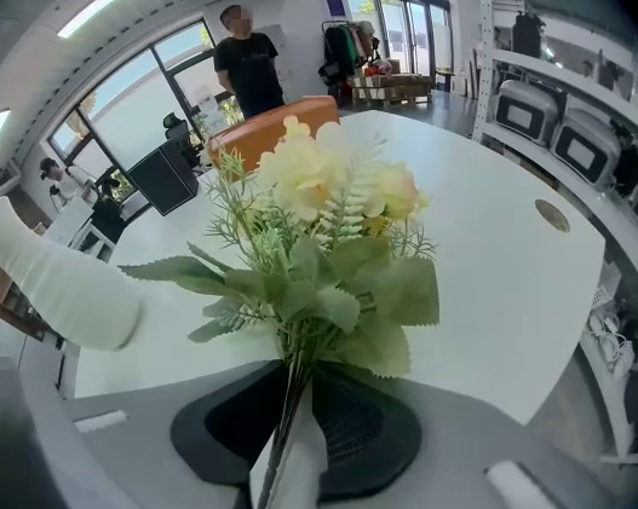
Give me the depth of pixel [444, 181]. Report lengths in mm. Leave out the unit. 192
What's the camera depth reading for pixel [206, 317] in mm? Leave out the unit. 132
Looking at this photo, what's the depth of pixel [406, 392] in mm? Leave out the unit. 69
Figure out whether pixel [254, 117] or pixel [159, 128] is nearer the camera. pixel [254, 117]
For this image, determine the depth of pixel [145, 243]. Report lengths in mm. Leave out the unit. 245
